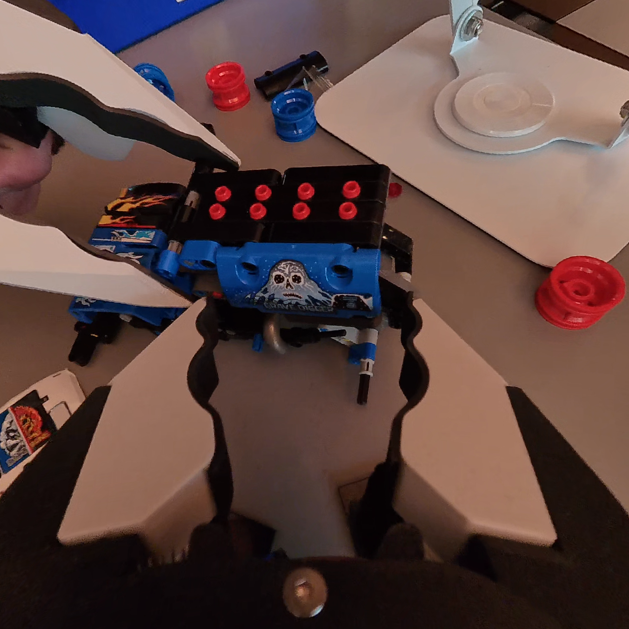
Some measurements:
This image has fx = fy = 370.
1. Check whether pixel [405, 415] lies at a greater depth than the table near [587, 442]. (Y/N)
N.
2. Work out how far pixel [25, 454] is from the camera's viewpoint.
0.191 m.
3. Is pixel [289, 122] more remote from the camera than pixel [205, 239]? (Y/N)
Y.
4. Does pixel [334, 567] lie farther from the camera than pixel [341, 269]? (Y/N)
N.
